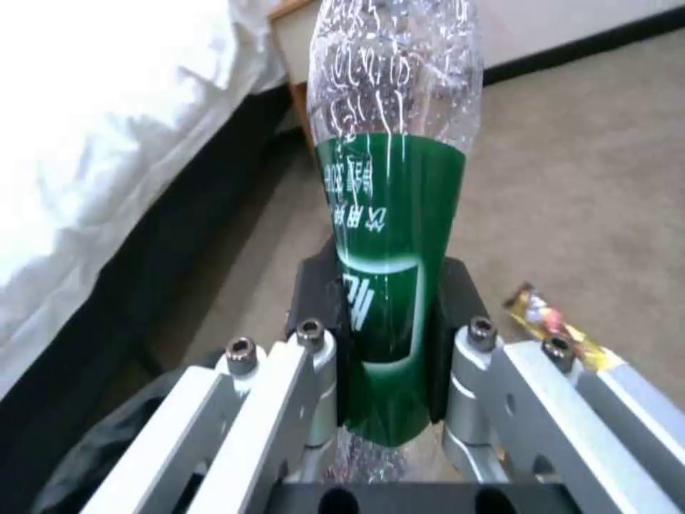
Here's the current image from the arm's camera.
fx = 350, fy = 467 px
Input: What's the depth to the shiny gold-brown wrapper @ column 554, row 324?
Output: From the look of it, the shiny gold-brown wrapper @ column 554, row 324 is 0.587m from the camera.
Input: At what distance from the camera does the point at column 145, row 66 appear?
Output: From where the picture was taken, the point at column 145, row 66 is about 0.719m away.
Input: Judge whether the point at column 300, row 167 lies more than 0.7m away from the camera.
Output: Yes
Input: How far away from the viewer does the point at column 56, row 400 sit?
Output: From the look of it, the point at column 56, row 400 is 0.559m from the camera.
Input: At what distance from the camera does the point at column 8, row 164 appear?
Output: From the lens, the point at column 8, row 164 is about 0.510m away.
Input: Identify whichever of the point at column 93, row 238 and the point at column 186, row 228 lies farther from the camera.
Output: From the camera's viewpoint, the farther of the point at column 93, row 238 and the point at column 186, row 228 is the point at column 186, row 228.
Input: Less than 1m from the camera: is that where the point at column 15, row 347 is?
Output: Yes
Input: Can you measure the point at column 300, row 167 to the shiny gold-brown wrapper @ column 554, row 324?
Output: The estimated distance from the shiny gold-brown wrapper @ column 554, row 324 to the point at column 300, row 167 is 1.004m.
